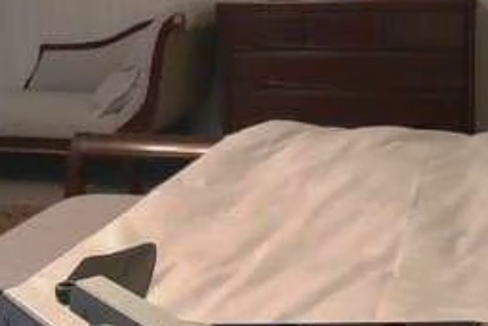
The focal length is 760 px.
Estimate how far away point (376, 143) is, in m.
1.649
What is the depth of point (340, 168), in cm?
146.7
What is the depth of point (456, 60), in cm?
318.7
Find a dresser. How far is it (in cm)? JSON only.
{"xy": [353, 61], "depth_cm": 327.9}
